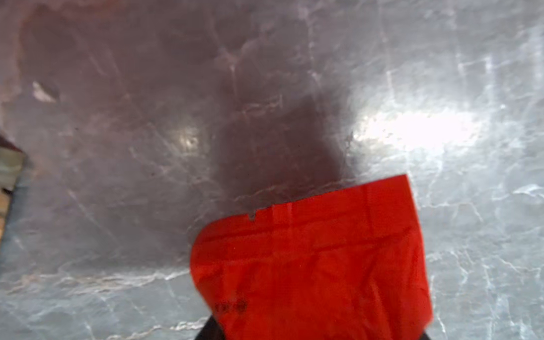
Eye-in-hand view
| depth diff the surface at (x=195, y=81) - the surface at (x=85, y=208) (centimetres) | -2.0 |
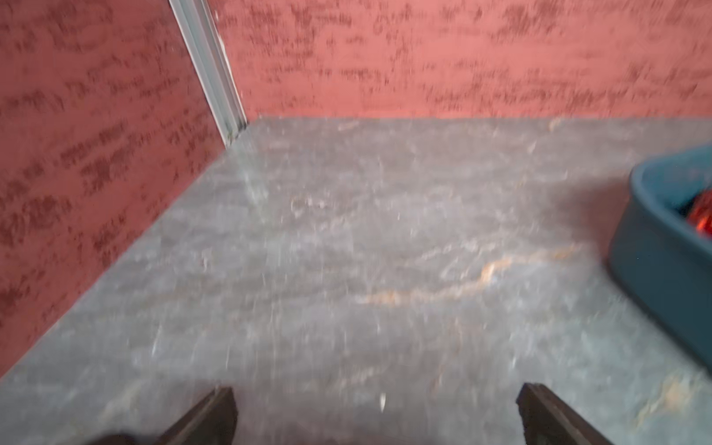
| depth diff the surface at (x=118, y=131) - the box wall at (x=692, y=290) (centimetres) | 19.7 |
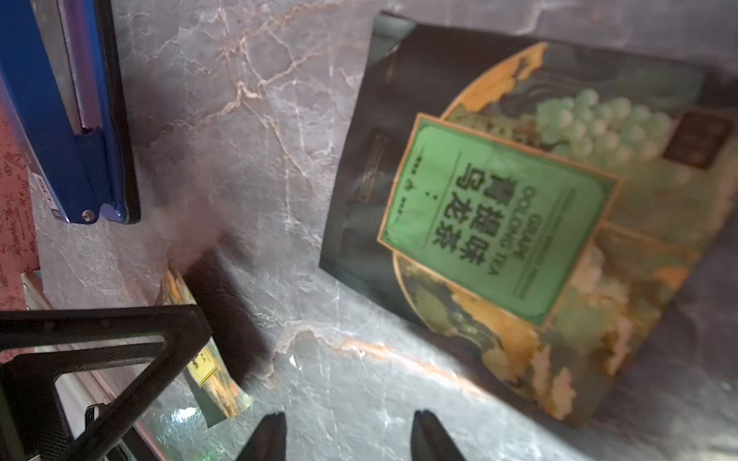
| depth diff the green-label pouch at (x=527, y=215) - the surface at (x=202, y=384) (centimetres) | -10.6 |
